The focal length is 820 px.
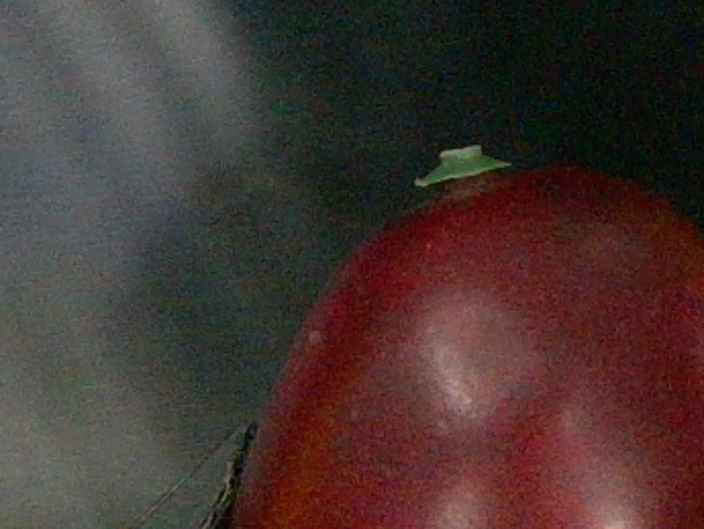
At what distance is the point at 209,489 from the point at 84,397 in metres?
0.05

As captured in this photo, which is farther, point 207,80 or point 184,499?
point 207,80

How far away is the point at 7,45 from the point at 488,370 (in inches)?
3.60

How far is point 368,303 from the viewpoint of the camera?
79mm

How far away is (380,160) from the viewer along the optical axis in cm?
13.5

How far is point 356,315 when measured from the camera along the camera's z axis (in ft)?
0.26

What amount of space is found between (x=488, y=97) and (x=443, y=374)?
0.258ft

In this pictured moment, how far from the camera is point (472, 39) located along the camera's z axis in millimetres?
137

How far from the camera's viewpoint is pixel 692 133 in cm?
14.6

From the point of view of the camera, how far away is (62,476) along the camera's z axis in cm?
12.8

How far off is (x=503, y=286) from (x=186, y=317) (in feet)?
0.23

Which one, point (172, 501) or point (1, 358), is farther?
point (1, 358)

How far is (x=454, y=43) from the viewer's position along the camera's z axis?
5.38 inches

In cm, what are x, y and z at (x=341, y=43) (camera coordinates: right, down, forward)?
(-0.1, -3.6, 13.3)

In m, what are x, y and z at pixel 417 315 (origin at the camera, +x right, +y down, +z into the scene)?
(0.006, 0.005, 0.074)

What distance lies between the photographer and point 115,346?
12.8 centimetres

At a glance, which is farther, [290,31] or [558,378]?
[290,31]

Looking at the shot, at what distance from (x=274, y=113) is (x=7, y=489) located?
70 millimetres

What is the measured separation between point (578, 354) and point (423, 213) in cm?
2.3

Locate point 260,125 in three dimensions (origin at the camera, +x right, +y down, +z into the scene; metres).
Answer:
(-0.014, -0.022, 0.131)

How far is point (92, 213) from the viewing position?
0.13 metres
